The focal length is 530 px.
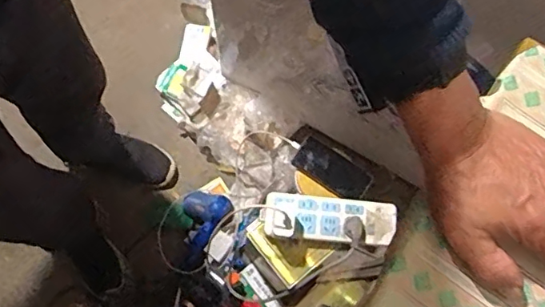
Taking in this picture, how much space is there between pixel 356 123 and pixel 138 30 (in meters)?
0.604

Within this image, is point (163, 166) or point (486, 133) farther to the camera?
point (163, 166)

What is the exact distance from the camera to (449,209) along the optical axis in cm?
35.3

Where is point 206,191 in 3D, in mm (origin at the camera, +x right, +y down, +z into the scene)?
(-155, 88, 1252)

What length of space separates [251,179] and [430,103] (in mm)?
889

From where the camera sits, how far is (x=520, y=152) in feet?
1.169

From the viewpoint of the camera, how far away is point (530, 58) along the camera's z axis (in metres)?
0.408

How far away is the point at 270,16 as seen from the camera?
1.384 m

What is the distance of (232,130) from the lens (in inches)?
47.89

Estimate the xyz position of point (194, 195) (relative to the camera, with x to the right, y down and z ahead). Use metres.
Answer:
(-0.176, 0.094, 1.217)

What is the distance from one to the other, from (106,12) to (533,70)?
46.44 inches

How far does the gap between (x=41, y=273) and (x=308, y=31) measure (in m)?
0.864

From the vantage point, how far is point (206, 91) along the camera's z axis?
4.107 ft

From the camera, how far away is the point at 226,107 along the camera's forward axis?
1.232 m

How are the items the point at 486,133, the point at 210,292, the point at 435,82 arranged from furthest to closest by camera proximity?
the point at 210,292, the point at 486,133, the point at 435,82

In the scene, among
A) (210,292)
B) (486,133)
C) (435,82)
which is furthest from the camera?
(210,292)

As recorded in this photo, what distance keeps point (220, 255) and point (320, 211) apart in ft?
1.161

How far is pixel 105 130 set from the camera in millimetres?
1251

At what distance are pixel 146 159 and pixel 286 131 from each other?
1.124 feet

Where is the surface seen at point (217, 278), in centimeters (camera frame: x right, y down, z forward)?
(-12.1, 27.4, 117.7)

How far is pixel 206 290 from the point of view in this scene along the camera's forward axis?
3.843 ft

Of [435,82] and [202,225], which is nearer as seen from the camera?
[435,82]
